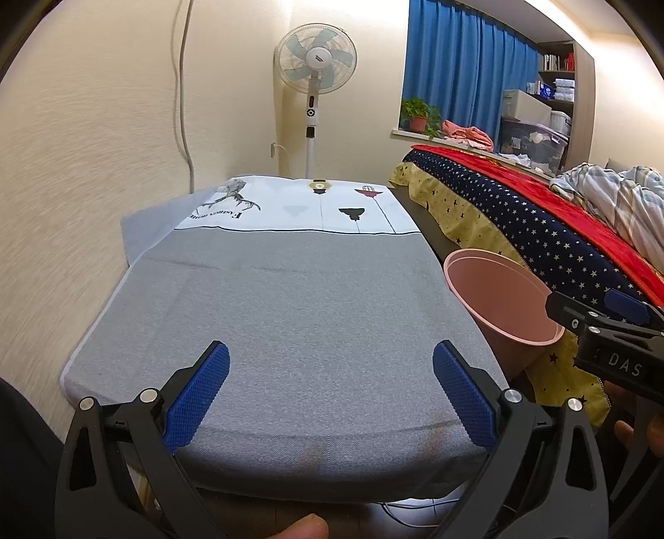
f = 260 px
- If you measured straight from the bed at [540, 232] to the pink bin at [502, 302] with a ruler, what would you get?
A. 16.9 centimeters B. 5.9 centimeters C. 3.4 centimeters D. 9.9 centimeters
- A. 16.9 centimeters
- Range to the bed at [540, 232]?
A. 38.1 centimeters B. 17.7 centimeters
- A. 38.1 centimeters
- Depth-wise, which is further back, the grey cloth-covered table at [290, 299] or the surface at [536, 240]?
A. the grey cloth-covered table at [290, 299] B. the surface at [536, 240]
- B. the surface at [536, 240]
- Check whether the distance from the camera to the pink bin at [502, 302] exceeds 100 centimeters.
A. Yes B. No
- B. No
- Looking at this photo, would you say the surface at [331, 292] is nearer to the camera than the surface at [435, 162]?
A. No B. Yes
- B. Yes
- How far away does the surface at [158, 299] sit from the point where this was shot?
A. 13.0 centimeters B. 109.5 centimeters C. 53.8 centimeters D. 26.4 centimeters
- D. 26.4 centimeters
